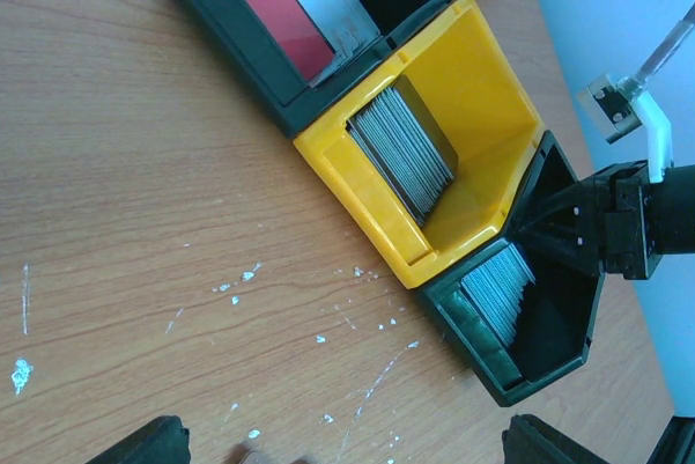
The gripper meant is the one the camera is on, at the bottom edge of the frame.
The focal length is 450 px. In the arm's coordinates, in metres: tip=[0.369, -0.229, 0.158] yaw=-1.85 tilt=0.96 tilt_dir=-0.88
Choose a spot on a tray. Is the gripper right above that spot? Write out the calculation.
Tray: pixel (353, 204)
Going straight down, the gripper lands at: (141, 432)
Gap right in the picture ≈ 0.101 m
Gap up in the picture ≈ 0.135 m
Picture right, in the arm's axes = (cos(yaw), sin(yaw)) = (cos(-1.85), sin(-1.85)) = (-0.276, -0.961)
Picture up, in the arm's axes = (-sin(yaw), cos(yaw)) = (0.961, -0.276)
Move = gap right * picture right + gap up * picture up = 0.101 * (-0.276, -0.961) + 0.135 * (0.961, -0.276) = (0.102, -0.134) m
Target = tip + move = (0.369, -0.229) + (0.102, -0.134) = (0.471, -0.363) m
Distance to move = sqrt(0.102^2 + (-0.134)^2) = 0.168 m
Lined up (within 0.02 m)? 0.168 >= 0.02, so no
